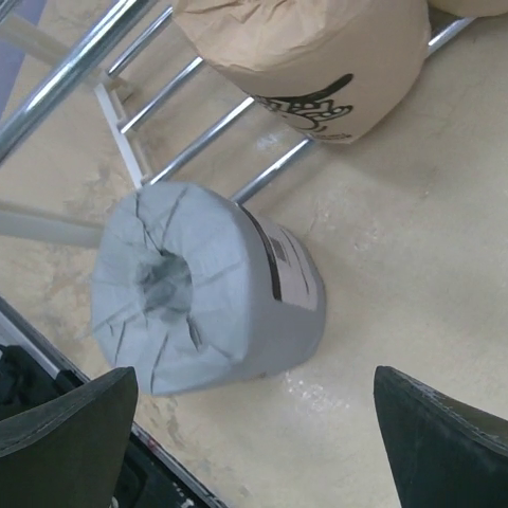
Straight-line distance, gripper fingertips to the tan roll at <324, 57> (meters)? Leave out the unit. 0.136
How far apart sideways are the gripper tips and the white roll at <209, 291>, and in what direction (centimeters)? left by 2.0
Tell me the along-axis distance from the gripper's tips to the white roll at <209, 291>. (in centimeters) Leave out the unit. 6.8
